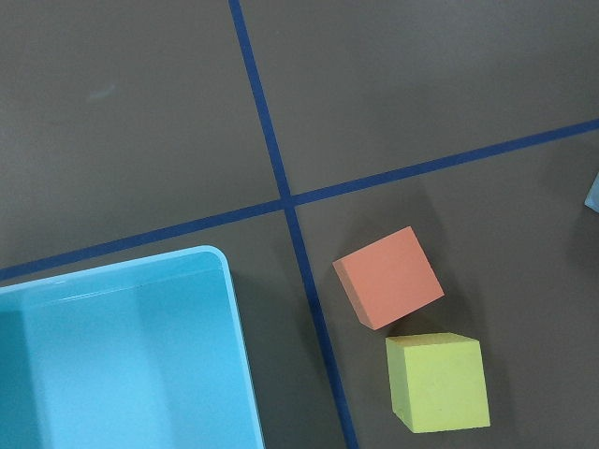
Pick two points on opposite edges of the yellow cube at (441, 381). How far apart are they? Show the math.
Physical size ≈ 8.1 cm
Edges: (389, 387), (484, 377)
Apparent size = √((484 - 389)² + (387 - 377)²) = 96 px
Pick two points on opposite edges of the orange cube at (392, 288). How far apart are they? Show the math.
Physical size ≈ 6.1 cm
Edges: (370, 244), (406, 314)
Apparent size = √((406 - 370)² + (314 - 244)²) = 79 px
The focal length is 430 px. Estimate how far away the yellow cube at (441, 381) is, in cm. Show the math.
Depth = focal length × physical size / apparent size = 430 × 8.1 / 96 = 36.3 cm
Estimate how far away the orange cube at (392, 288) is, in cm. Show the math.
Depth = focal length × physical size / apparent size = 430 × 6.1 / 79 = 33.2 cm
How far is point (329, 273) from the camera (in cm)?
39.6
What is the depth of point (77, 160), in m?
0.396
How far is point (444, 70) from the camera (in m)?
0.424
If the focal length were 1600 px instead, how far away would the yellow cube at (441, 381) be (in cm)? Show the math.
Depth = focal length × physical size / apparent size = 1600 × 8.1 / 96 = 135.0 cm
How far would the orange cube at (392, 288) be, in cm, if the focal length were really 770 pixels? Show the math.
Depth = focal length × physical size / apparent size = 770 × 6.1 / 79 = 59.5 cm
